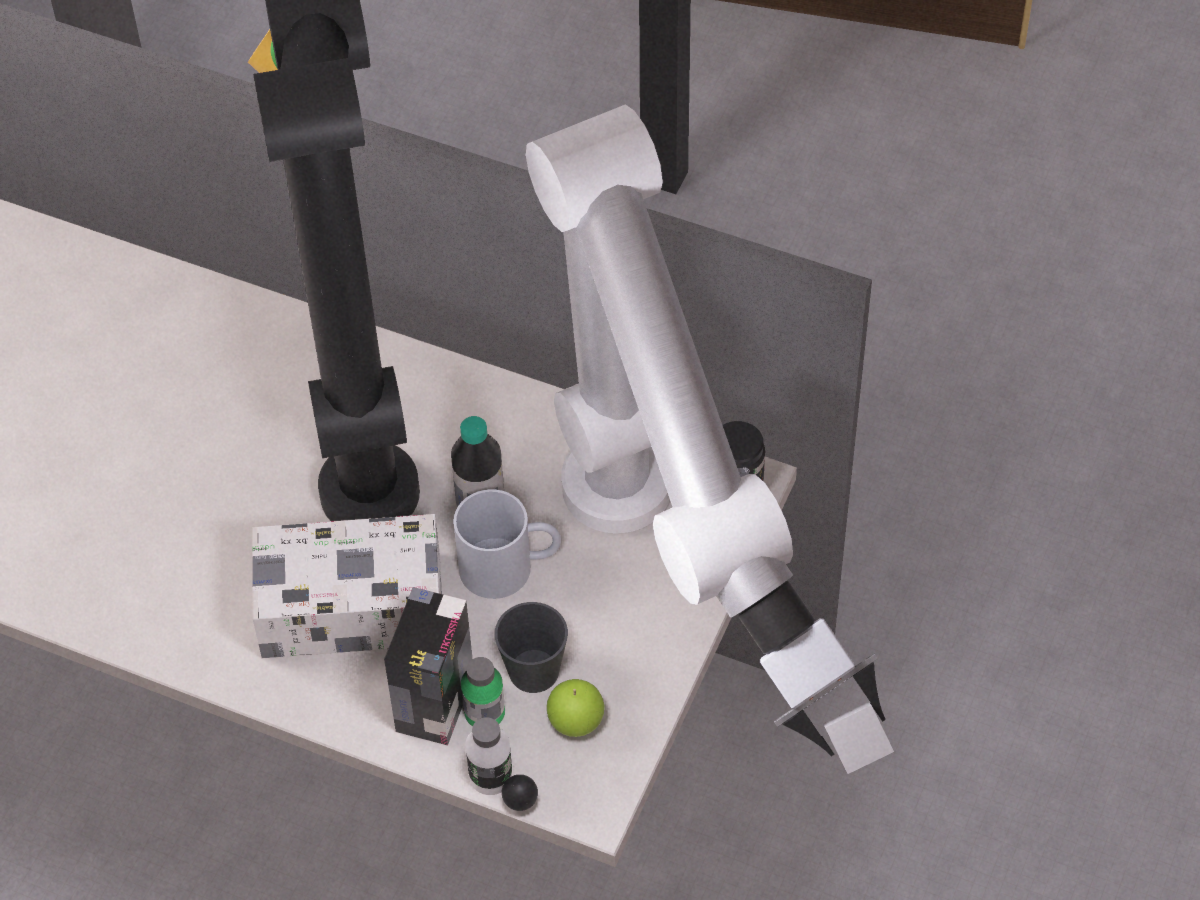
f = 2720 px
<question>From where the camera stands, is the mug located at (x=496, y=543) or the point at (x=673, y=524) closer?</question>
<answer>the point at (x=673, y=524)</answer>
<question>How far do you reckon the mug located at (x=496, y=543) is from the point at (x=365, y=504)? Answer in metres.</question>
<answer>0.16 m</answer>
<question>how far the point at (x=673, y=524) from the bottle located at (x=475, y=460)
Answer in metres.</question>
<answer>0.44 m</answer>
